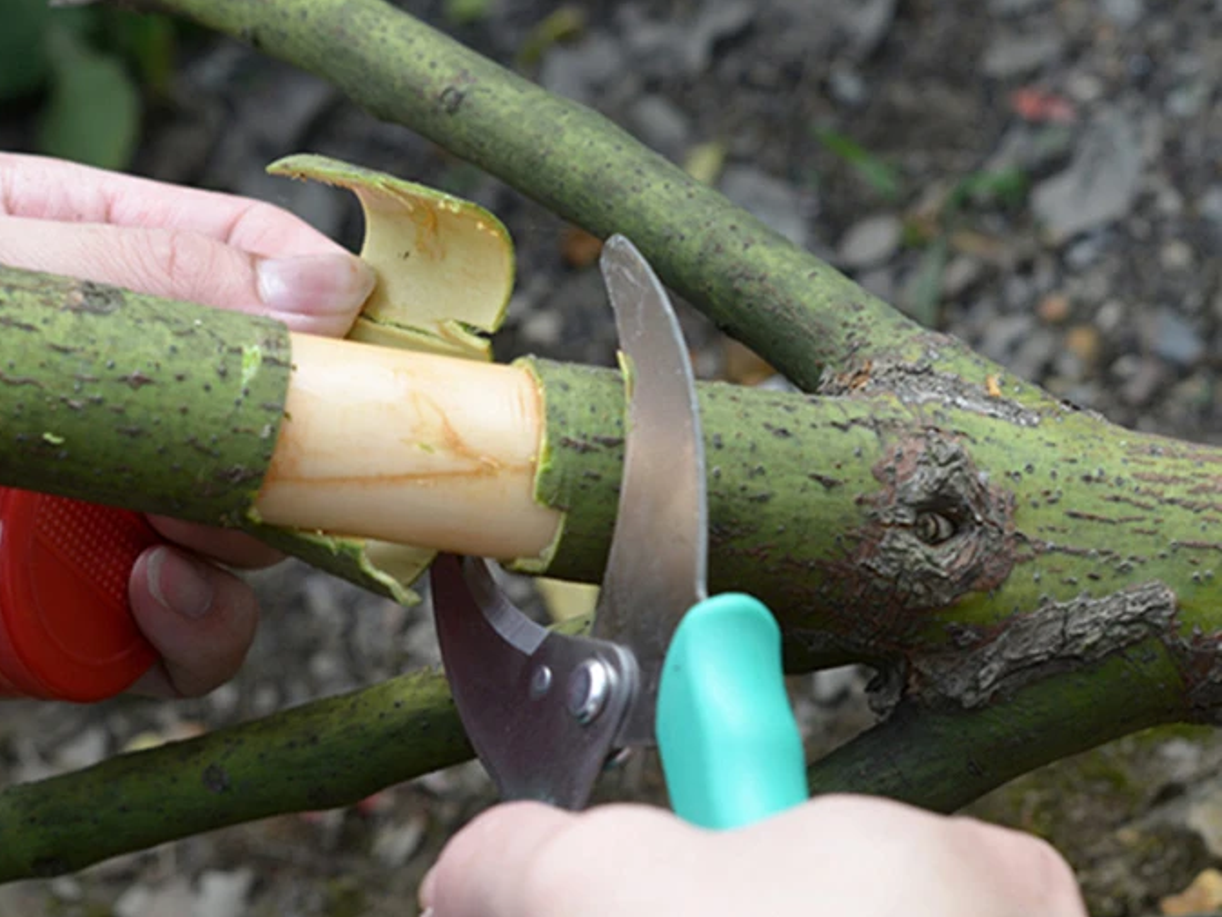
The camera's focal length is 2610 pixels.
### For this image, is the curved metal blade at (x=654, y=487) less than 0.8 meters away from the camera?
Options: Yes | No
Yes

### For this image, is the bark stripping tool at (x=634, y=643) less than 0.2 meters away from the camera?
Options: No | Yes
No

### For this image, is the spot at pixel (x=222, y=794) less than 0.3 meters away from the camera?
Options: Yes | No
No

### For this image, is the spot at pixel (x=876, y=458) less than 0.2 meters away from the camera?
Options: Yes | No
No

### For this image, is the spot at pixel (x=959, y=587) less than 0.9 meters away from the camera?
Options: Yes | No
Yes

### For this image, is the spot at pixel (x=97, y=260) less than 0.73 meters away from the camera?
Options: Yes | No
Yes

